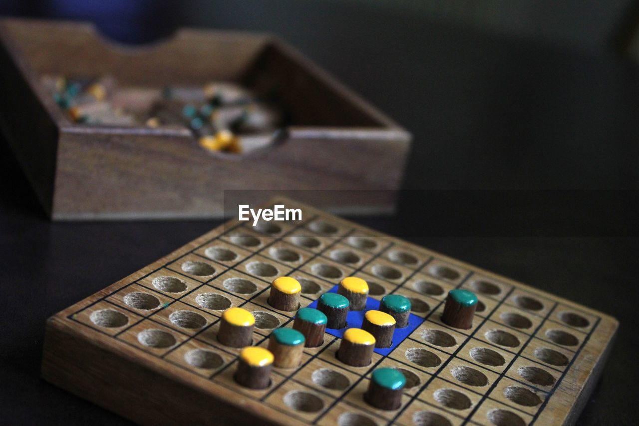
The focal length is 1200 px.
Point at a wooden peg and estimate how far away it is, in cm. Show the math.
Location: (459, 309)
Edge pixels: (455, 327), (464, 289)
Size in pixels = √((464 − 455)² + (327 − 289)²) = 39 px
Physical size ≈ 1.3 cm
Distance from the camera = focal length × physical size / size in pixels = 1200 × 1.3 / 39 = 40.0 cm
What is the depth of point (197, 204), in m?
0.502
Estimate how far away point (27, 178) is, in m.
0.514
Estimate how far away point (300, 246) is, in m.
0.442
